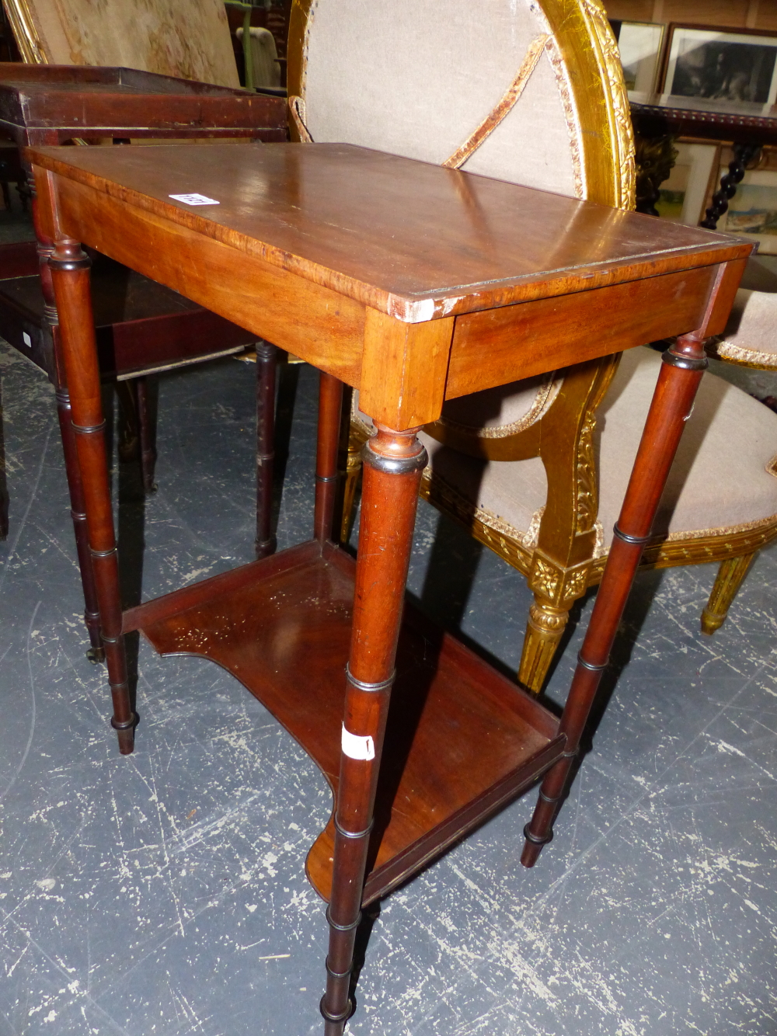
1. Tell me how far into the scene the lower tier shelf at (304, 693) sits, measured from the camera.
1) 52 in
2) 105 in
1
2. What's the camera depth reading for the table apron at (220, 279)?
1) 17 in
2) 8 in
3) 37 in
3
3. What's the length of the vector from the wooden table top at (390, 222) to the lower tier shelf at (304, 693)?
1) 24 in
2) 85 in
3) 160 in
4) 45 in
1
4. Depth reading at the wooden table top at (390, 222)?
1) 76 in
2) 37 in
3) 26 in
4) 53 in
2
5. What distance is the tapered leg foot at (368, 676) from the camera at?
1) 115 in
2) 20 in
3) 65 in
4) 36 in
4
